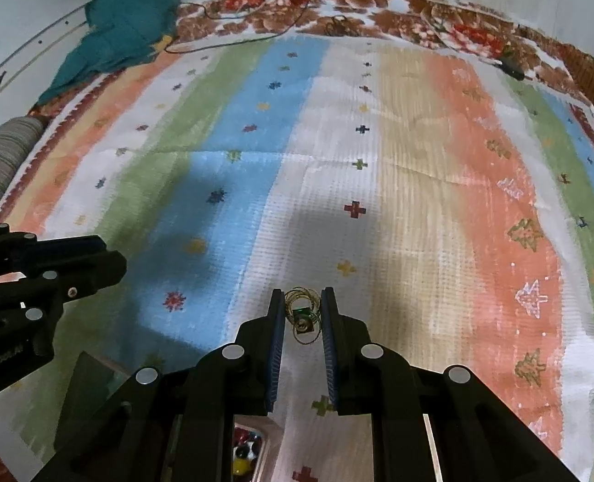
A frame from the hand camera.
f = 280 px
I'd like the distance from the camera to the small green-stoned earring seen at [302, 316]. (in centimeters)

approx. 12.3 cm

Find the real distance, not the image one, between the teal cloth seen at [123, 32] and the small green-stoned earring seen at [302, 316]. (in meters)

approx. 0.900 m

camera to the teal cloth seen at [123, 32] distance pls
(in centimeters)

approx. 52.7 cm

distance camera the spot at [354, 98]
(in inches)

approx. 14.0 in

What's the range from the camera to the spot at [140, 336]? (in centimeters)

approx. 21.2 cm

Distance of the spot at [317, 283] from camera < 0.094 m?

no

